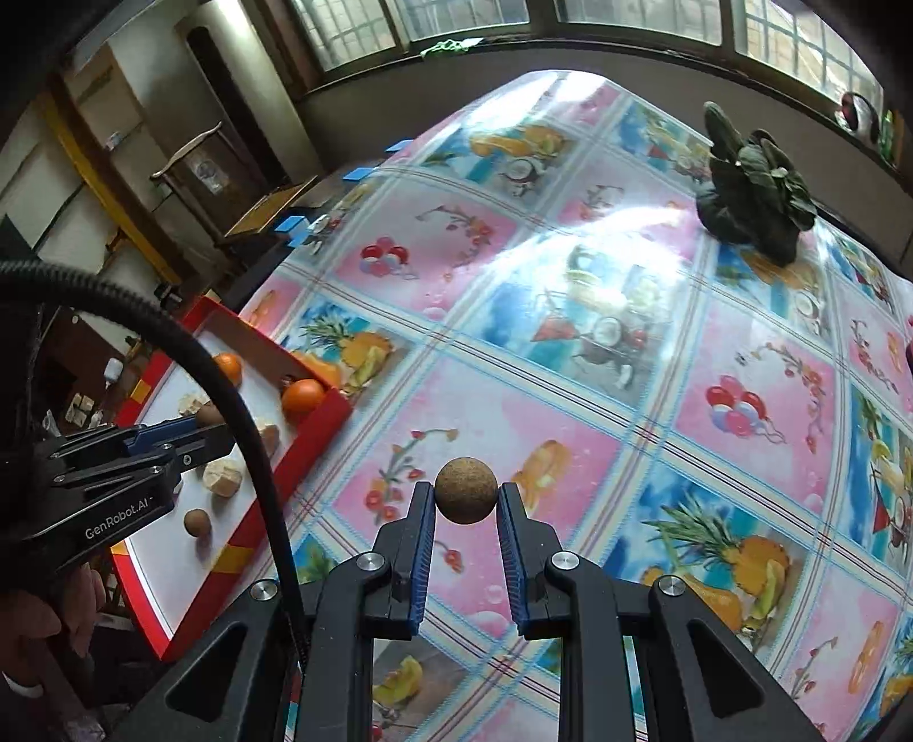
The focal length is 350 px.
**A tool is carried from the cut pale chunk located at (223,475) straight over to the small brown round fruit located at (464,485). Does it head left or right in the picture?**
right

**Suppose a cable pulls the small brown round fruit located at (464,485) and the cut pale chunk toward the lens at the same speed. Does the cut pale chunk arrive first?**
no

**To approach the orange located at (302,398), should a gripper at the image's centre head left or right in the picture?**
left

**If a photographer sorted just the orange located at (302,398) and the small brown round fruit located at (464,485) into near and far layers, would the small brown round fruit located at (464,485) go in the background or the foreground?**
the foreground

**If a tape measure were stretched from the orange located at (302,398) to the small brown round fruit located at (464,485), which way would it unroll in the image, right or left?**
right

**Someone sharing the camera's viewpoint is told to glance toward the cut pale chunk. With 12 o'clock straight ahead, should they glance nearer 3 o'clock or 9 o'clock?**
9 o'clock

